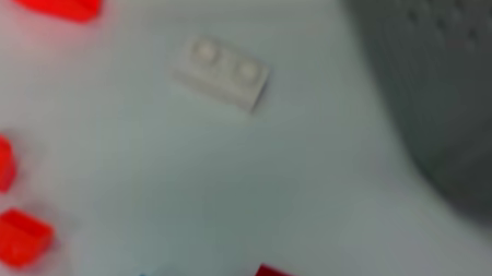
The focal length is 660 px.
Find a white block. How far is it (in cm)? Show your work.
Position in the image: (220, 71)
Edge pixels: (180, 53), (262, 89)
Size in the image = √((262 − 180)² + (89 − 53)²) = 90 px
Real size ≈ 3.1 cm
Distance = focal length × real size ÷ size in the image = 660 × 3.1 ÷ 90 = 22.7 cm
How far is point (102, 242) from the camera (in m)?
0.218
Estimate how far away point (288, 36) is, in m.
0.248
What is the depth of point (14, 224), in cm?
20.4
